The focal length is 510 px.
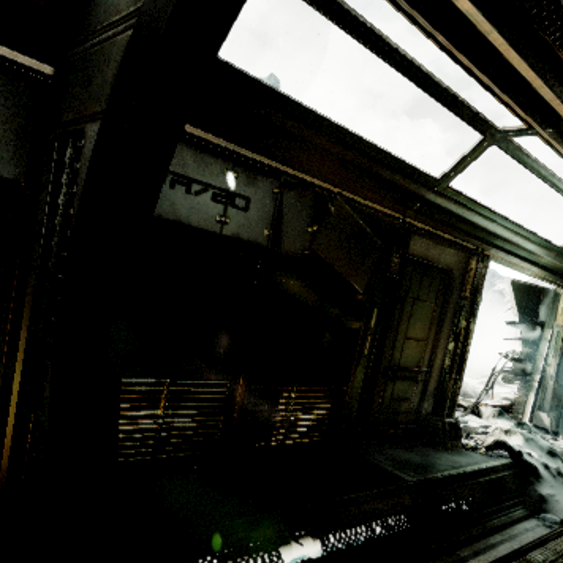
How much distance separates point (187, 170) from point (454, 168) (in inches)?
113

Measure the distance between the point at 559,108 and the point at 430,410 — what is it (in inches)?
163

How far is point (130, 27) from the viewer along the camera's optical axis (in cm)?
249

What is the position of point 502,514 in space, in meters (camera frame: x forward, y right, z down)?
(5.81, 2.68, 2.83)

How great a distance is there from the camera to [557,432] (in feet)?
30.1

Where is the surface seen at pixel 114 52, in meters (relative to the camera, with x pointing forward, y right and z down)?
(2.60, -0.80, -1.08)

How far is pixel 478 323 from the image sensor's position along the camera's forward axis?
2392 cm

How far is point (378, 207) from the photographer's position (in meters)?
5.49

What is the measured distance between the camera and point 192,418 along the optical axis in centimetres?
433

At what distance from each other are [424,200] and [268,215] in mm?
2011

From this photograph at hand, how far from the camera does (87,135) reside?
8.97 ft

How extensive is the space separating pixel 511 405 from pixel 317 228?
25.9ft

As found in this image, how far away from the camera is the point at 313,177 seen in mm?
4792

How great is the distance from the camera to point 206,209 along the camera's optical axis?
4154 millimetres

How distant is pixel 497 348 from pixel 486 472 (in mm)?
17259

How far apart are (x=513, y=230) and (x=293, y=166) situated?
3.77m

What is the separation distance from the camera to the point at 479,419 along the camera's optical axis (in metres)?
9.26

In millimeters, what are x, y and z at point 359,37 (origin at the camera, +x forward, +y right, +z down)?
(3802, 559, -1695)
